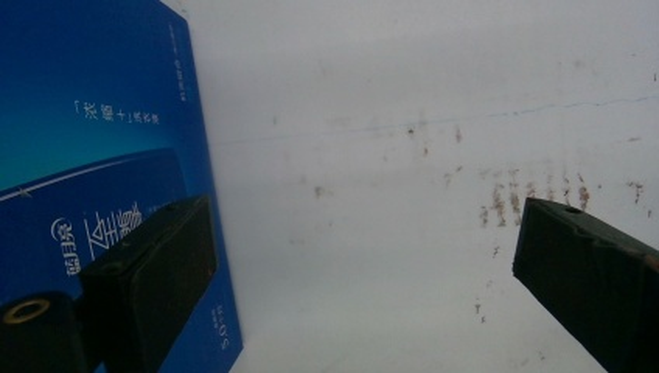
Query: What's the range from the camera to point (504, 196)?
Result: 23.3 cm.
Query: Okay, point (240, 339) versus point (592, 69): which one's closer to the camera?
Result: Point (592, 69).
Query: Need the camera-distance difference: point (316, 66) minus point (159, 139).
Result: 4.7 cm.
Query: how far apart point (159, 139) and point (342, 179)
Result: 11.9 cm.
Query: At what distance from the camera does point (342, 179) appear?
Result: 24.0 cm.
